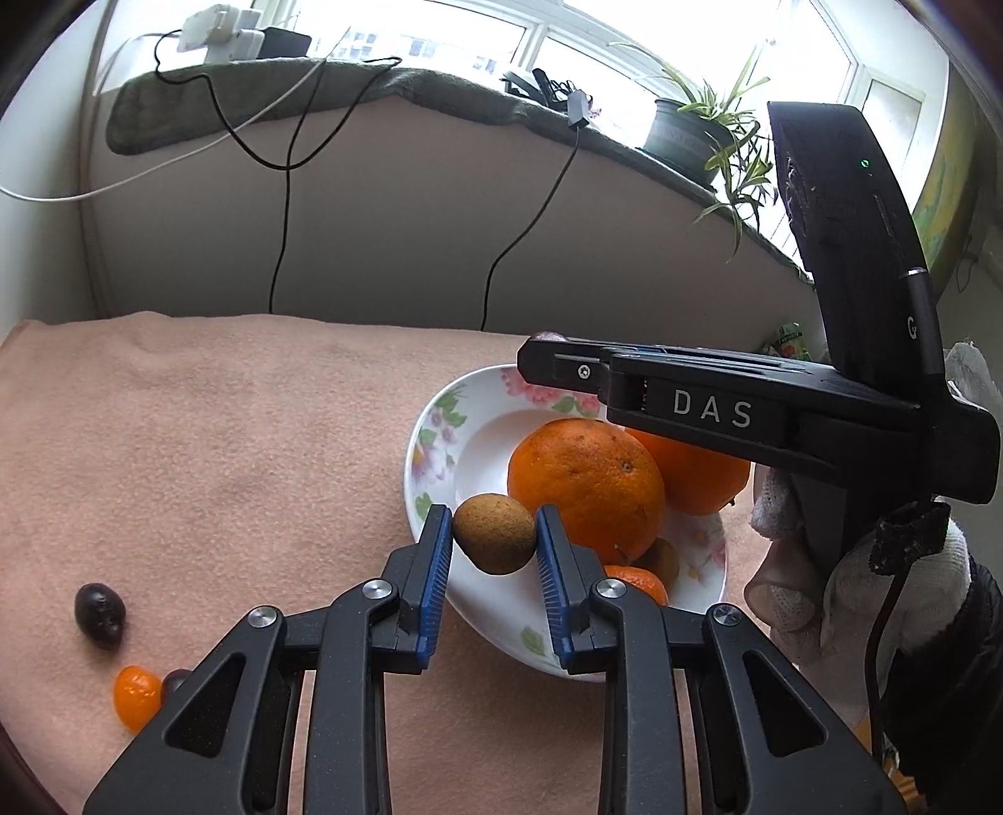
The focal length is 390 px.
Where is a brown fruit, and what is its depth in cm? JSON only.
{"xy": [494, 533], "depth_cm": 10.9}
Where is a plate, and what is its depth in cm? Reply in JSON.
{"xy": [427, 439], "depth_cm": 16.9}
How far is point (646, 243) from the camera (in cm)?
43.9
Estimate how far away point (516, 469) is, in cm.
15.6
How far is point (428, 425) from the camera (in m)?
0.173
